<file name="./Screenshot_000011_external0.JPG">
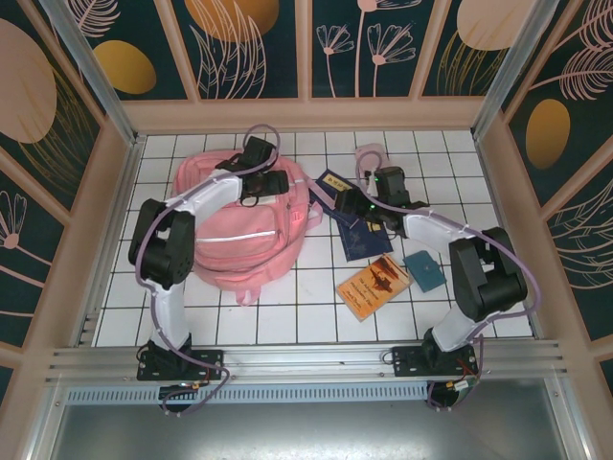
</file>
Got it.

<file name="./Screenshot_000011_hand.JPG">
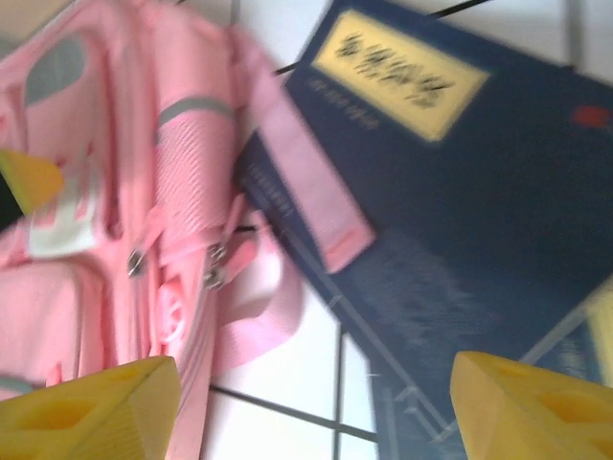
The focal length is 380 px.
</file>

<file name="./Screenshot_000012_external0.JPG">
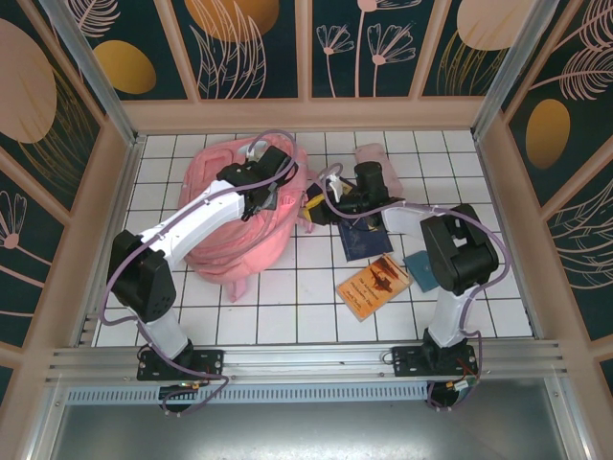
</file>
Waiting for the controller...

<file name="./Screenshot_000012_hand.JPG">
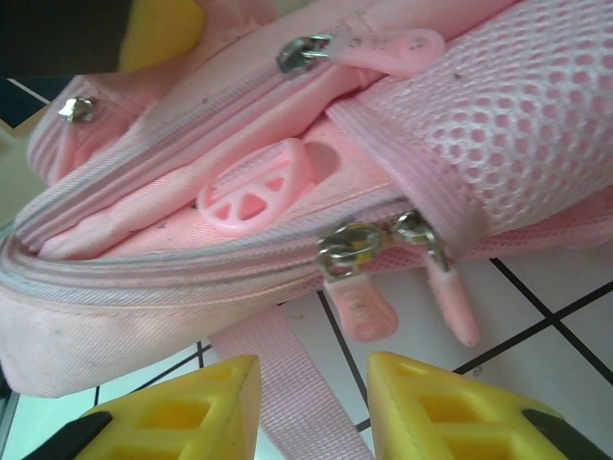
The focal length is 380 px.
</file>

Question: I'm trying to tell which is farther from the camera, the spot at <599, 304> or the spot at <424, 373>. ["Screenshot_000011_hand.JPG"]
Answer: The spot at <424, 373>, I'd say.

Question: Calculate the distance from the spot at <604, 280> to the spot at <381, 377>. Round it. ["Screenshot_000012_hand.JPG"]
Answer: Approximately 16 centimeters.

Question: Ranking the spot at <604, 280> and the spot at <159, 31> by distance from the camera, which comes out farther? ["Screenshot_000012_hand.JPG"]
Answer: It's the spot at <604, 280>.

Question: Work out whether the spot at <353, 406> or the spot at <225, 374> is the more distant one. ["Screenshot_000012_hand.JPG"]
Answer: Farther: the spot at <353, 406>

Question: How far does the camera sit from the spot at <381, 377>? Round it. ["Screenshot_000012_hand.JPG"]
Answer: The spot at <381, 377> sits about 8 centimeters away.

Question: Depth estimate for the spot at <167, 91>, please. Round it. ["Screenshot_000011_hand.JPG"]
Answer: The camera is 22 centimeters from the spot at <167, 91>.

